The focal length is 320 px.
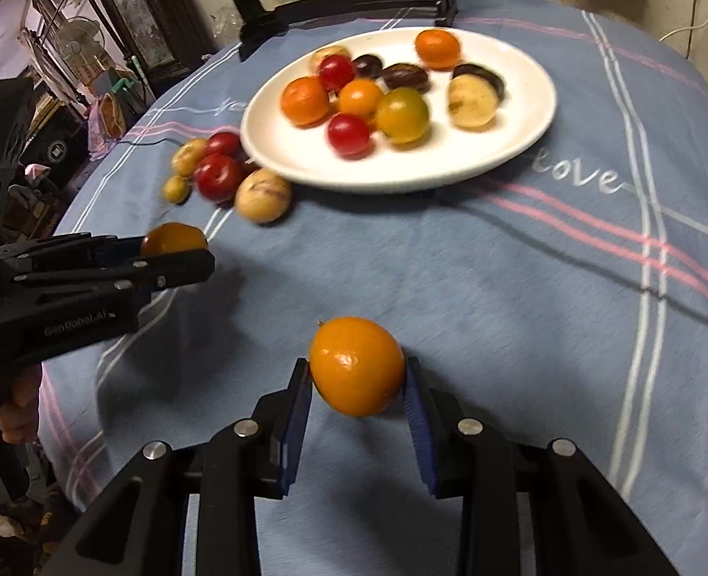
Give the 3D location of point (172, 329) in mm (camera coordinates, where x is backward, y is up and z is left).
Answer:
(-196, -29, 127)

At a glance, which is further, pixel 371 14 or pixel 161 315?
pixel 371 14

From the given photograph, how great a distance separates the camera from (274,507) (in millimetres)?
128

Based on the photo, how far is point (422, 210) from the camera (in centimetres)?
18.3

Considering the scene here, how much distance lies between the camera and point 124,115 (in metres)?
1.32

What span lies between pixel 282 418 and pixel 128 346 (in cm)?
18.9

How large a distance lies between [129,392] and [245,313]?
0.372ft

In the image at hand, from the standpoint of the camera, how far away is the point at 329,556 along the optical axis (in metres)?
0.11

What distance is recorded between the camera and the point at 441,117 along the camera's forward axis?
0.697ft

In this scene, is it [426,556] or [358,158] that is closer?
[426,556]

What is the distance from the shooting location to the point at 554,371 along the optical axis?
125mm

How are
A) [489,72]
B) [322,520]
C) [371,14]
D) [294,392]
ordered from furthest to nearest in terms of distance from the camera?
[371,14]
[489,72]
[322,520]
[294,392]

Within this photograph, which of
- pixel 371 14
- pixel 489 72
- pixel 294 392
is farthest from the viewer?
pixel 371 14

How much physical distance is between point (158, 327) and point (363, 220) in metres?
0.17

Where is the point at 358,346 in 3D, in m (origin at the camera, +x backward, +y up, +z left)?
(-0.105, -0.019, -0.001)

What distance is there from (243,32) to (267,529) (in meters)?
0.65

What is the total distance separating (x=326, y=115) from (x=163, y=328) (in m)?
0.21

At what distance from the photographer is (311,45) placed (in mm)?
353

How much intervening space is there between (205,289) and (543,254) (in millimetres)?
214

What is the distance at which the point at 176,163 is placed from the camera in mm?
257

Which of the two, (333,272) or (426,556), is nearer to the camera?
(426,556)

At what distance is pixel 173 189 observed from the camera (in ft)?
0.82

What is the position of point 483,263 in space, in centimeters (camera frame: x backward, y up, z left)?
(-15.8, 1.3, -6.8)
